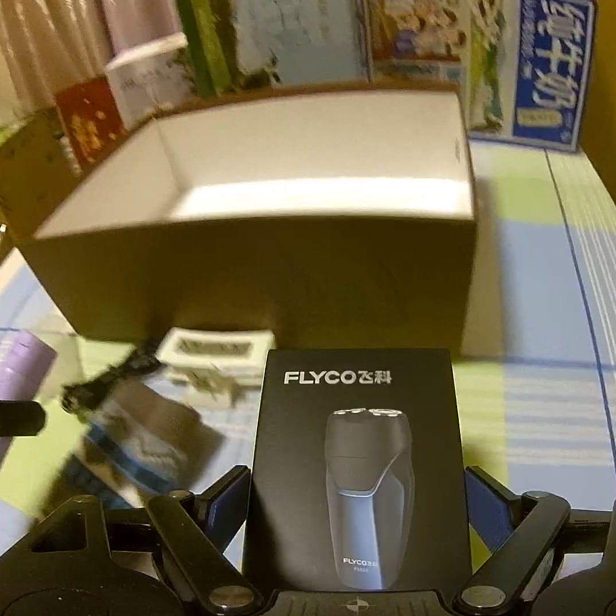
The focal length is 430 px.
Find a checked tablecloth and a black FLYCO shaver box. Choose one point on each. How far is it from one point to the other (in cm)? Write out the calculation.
Checked tablecloth: at (559, 318), depth ≈ 30.8 cm
Black FLYCO shaver box: at (358, 461), depth ≈ 13.5 cm
Difference in the image plane ≈ 17.2 cm
Depth difference = 30.8 − 13.5 = 17.3 cm
Straight-line distance = √(difference in the image plane² + depth difference²) = √(17.2² + 17.3²) = 24.4 cm
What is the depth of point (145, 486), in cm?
22.6
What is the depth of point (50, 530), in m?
0.066
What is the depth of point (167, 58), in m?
0.394
